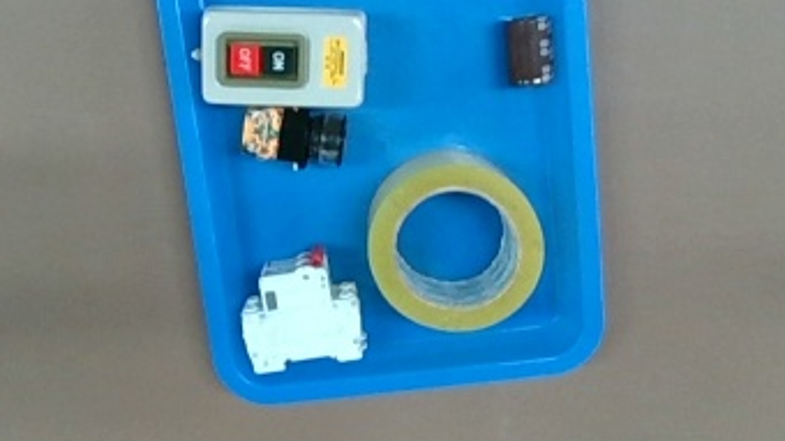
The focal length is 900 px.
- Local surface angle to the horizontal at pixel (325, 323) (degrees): 2
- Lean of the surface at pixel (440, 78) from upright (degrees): 89
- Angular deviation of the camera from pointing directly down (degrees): 16
